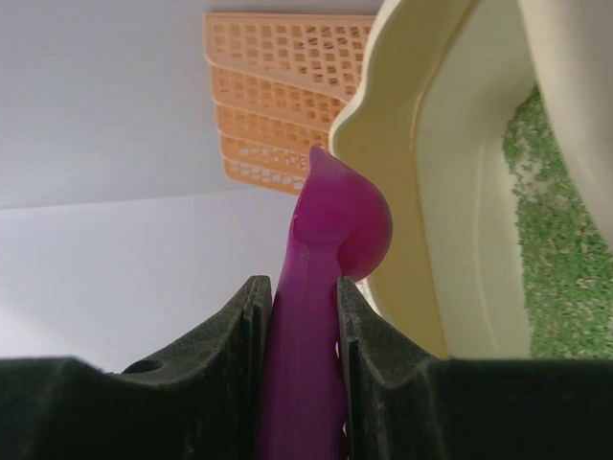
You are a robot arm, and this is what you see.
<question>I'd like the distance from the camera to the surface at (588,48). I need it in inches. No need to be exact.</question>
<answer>4 inches</answer>
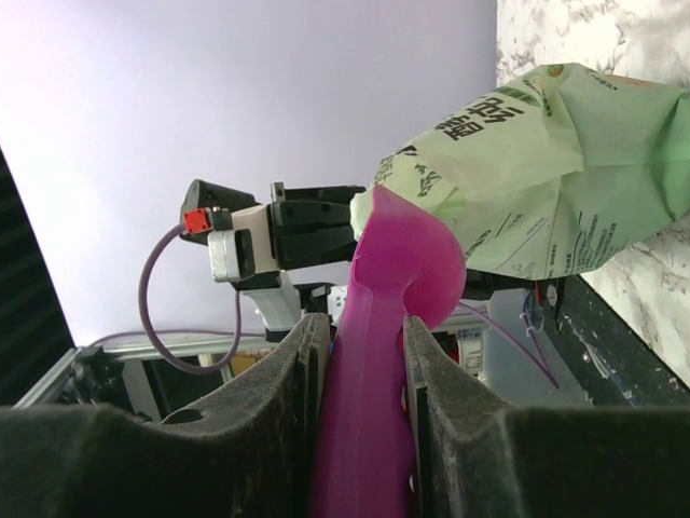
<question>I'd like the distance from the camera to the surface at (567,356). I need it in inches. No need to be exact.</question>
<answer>22 inches</answer>
